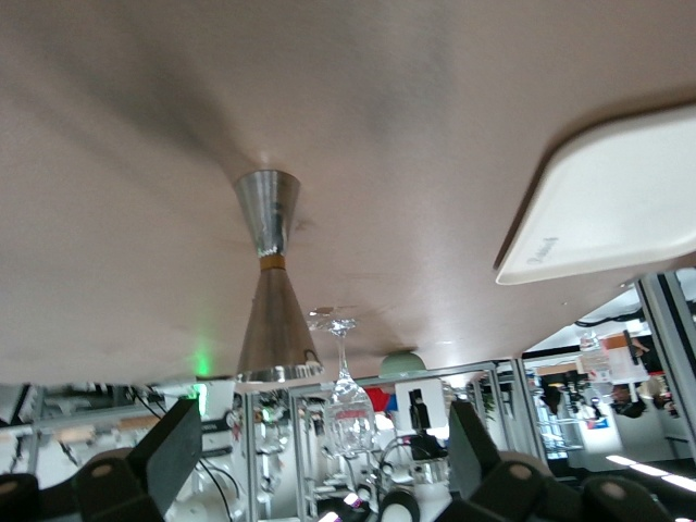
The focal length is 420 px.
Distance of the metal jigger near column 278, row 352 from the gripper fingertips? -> 5cm
